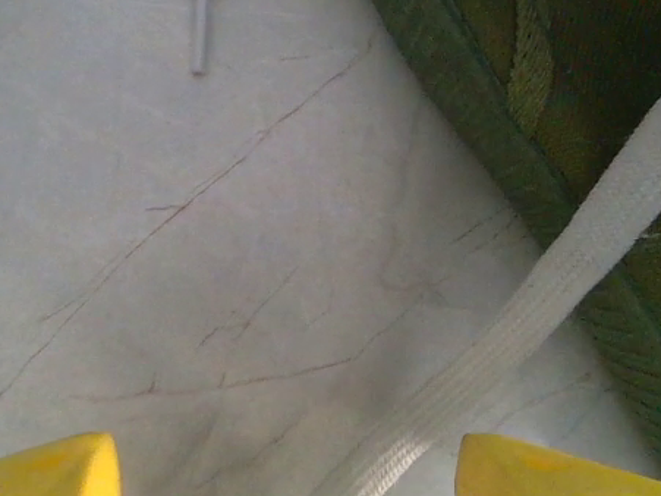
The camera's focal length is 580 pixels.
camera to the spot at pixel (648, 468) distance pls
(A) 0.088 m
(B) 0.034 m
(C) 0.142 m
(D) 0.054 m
C
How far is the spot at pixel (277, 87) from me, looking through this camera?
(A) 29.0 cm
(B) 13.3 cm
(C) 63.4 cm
B
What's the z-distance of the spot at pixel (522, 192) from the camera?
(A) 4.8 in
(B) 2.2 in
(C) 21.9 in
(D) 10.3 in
A
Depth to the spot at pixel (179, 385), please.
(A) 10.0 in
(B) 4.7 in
B
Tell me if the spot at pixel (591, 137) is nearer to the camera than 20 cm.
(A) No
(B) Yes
B
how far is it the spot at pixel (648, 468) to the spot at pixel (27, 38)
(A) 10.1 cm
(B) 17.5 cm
B
